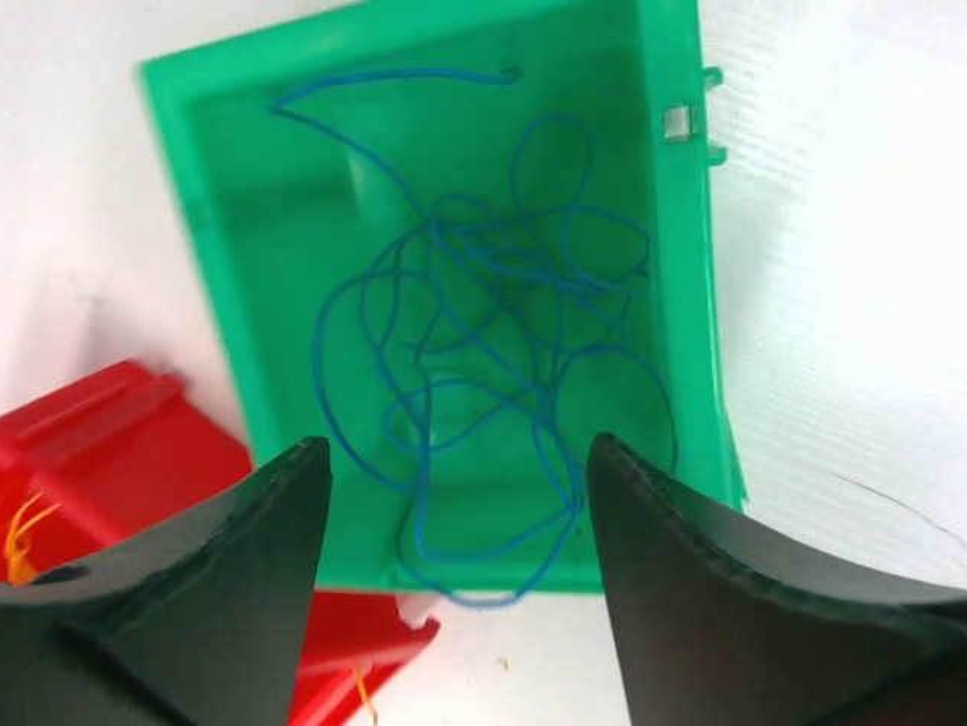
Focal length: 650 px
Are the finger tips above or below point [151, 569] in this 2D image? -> above
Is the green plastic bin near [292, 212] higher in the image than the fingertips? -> yes
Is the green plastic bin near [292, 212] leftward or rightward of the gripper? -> left
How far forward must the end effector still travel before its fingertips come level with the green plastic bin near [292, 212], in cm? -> 7.2
